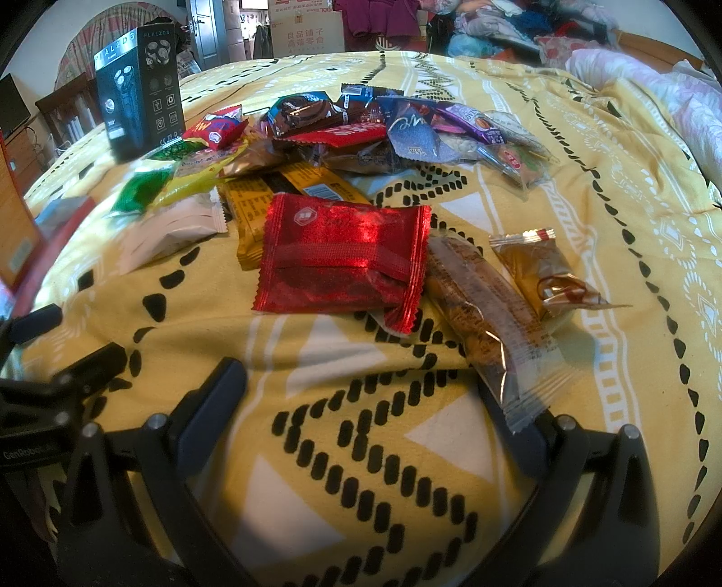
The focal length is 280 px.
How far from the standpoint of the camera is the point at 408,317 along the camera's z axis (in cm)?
10.3

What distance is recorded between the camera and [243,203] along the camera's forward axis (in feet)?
0.47

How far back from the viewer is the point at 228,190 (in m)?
0.16

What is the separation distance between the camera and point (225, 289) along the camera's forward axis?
0.12 meters

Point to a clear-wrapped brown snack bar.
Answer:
(478, 312)

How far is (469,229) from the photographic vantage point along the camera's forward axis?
5.83 inches

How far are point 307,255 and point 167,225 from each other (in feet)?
0.35

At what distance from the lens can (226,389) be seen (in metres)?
0.08

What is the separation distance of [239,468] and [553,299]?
5.37 inches

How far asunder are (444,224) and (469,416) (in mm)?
106

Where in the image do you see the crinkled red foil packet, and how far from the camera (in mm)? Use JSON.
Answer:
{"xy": [343, 262], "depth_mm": 108}

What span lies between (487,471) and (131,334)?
0.17 m

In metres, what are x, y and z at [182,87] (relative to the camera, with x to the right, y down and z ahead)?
(-0.578, -0.665, 0.605)

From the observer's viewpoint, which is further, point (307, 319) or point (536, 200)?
point (536, 200)

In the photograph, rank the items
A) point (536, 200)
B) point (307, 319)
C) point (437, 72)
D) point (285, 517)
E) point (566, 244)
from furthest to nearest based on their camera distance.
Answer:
1. point (437, 72)
2. point (536, 200)
3. point (566, 244)
4. point (307, 319)
5. point (285, 517)

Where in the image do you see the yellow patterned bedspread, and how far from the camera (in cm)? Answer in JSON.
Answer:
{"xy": [586, 253], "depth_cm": 13.5}

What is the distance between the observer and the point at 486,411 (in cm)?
8.5

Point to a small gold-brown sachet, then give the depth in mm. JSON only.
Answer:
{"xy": [537, 262], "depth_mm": 115}

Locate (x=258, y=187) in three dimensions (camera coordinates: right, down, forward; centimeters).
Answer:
(-6.0, -6.1, 15.6)

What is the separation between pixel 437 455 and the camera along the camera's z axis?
7.6 cm

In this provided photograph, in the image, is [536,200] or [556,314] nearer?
[556,314]
